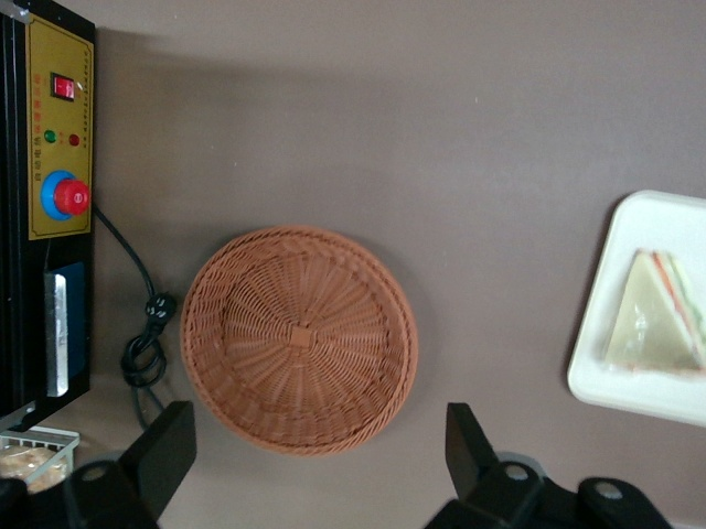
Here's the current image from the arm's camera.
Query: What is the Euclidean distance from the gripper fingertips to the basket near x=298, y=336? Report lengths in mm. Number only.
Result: 395
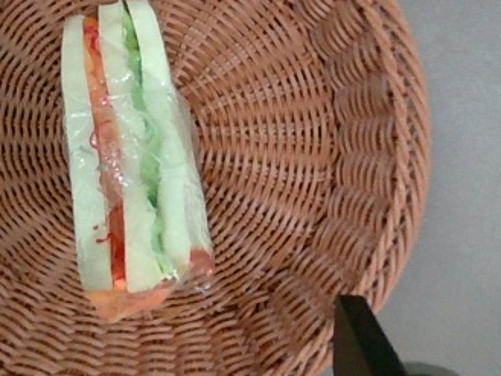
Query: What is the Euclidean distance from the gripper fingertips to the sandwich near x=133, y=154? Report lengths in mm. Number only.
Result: 90
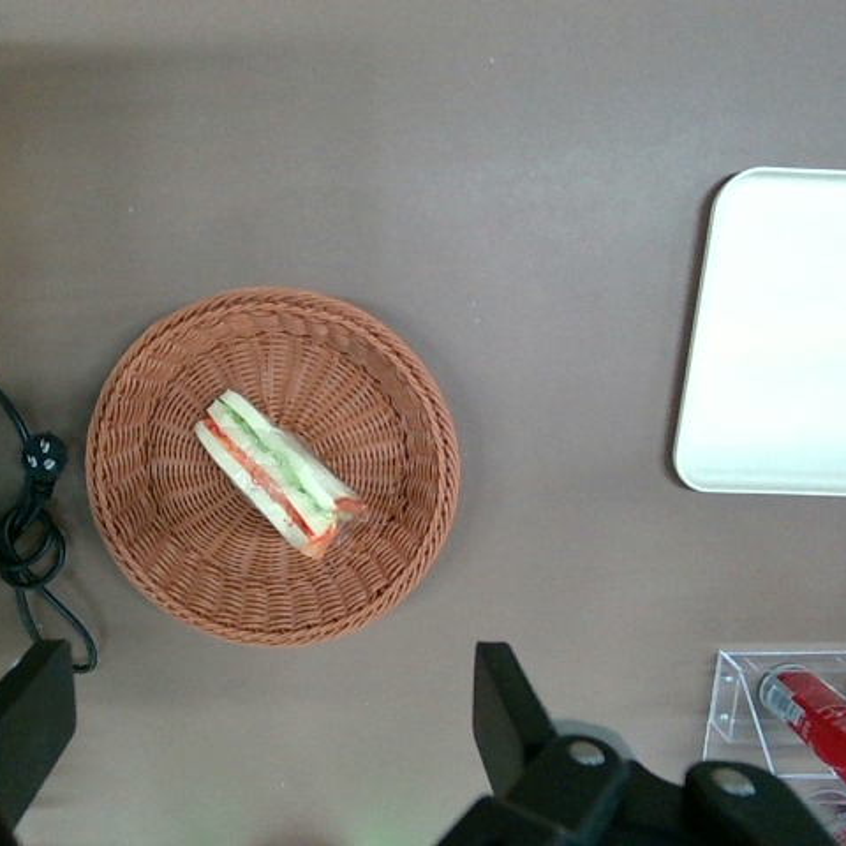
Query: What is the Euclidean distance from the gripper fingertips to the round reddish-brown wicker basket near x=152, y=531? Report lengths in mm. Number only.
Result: 437
